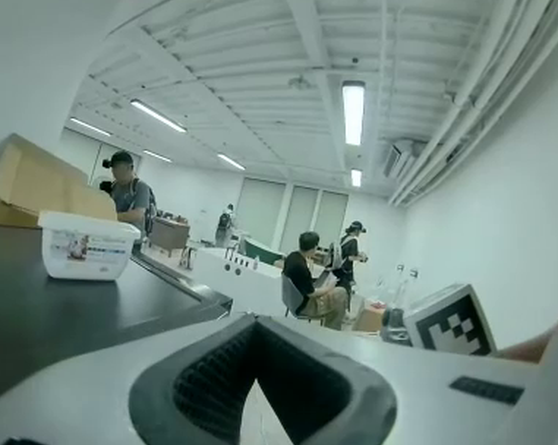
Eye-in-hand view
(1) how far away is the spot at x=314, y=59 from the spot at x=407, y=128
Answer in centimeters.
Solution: 169.4 cm
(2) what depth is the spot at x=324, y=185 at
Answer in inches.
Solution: 183.8 in
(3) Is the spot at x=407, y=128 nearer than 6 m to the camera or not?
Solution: yes
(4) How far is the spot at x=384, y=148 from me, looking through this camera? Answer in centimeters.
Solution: 333.8 cm
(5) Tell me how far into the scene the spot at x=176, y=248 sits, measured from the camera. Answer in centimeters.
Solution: 444.7 cm
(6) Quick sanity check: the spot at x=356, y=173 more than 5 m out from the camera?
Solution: no
